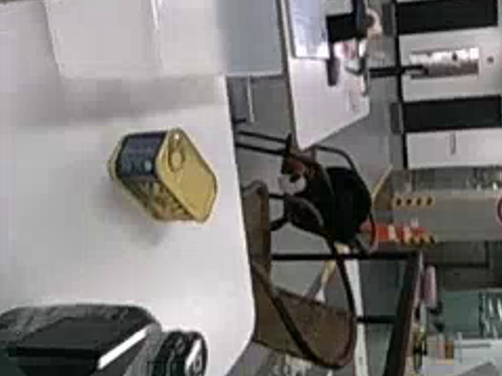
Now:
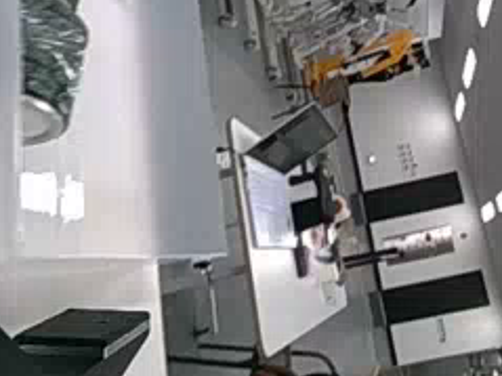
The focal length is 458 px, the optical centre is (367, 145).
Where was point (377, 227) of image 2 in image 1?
[405, 40]
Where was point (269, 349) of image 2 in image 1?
[302, 144]
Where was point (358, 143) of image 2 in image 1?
out of view
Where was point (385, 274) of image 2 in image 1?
[407, 87]
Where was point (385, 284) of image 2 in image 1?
[406, 97]
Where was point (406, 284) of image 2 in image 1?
[426, 99]
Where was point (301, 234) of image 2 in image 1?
[334, 46]
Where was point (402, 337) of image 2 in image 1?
[415, 145]
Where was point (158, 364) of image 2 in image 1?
[228, 148]
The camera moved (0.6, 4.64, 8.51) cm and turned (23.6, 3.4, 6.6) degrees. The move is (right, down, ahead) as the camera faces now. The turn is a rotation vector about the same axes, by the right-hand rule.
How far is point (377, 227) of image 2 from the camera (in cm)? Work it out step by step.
Match in image 1: (405, 40)
Lens distortion: small
Corrected for the turn = (405, 40) rotated by (-23.6, -3.4, -6.6) degrees = (376, 229)
Disparity in y = 229 - 227 = 2 px, too small to triangulate
Depth by eye ≈ 635.6 cm
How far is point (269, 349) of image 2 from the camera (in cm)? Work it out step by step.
Match in image 1: (302, 144)
Lens distortion: small
Corrected for the turn = (302, 144) rotated by (-23.6, -3.4, -6.6) degrees = (278, 355)
Disparity in x = 278 - 269 = 9 px, too small to triangulate
Depth by eye ≈ 105.8 cm
